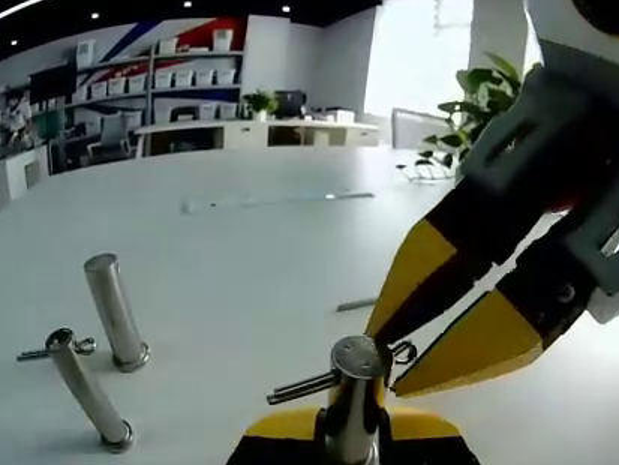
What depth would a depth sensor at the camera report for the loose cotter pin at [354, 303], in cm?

Around 22.3 cm.

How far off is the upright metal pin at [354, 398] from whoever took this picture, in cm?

Around 8.9 cm.

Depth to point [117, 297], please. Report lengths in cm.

Around 14.0 cm.

